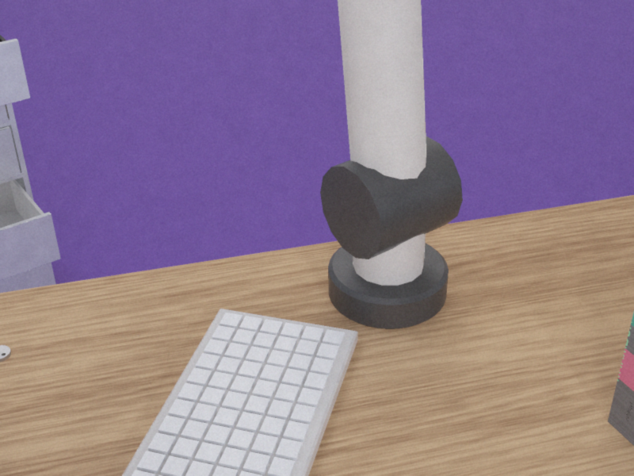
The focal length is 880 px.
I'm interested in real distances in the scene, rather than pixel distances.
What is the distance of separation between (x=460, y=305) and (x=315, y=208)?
1911mm

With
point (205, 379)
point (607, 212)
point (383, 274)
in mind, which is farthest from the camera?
point (607, 212)

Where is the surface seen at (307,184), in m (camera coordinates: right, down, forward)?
(-0.032, -0.174, 2.849)

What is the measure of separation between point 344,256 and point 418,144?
0.149 meters

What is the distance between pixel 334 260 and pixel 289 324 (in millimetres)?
84

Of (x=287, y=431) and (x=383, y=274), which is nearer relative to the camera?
(x=287, y=431)

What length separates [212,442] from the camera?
667 millimetres

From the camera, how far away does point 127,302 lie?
2.746ft

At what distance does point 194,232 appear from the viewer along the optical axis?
2620mm

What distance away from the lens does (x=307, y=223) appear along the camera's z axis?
2.655 meters

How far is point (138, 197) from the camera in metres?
2.793

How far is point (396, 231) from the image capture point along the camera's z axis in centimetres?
74.1

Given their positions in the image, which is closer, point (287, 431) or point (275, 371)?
point (287, 431)

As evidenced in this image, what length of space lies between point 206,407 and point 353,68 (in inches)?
11.60

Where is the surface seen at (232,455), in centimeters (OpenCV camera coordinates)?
(-6.3, 16.2, 65.3)

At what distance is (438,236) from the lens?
925 mm

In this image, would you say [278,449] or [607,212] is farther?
[607,212]

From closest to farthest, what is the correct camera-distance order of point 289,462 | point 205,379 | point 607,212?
point 289,462
point 205,379
point 607,212

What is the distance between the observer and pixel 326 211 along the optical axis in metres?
0.791

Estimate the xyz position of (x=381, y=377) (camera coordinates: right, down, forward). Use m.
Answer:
(0.055, 0.118, 0.746)

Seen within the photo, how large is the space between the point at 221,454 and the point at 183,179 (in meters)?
2.285

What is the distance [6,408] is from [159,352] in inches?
5.27

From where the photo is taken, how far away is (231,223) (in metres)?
2.661
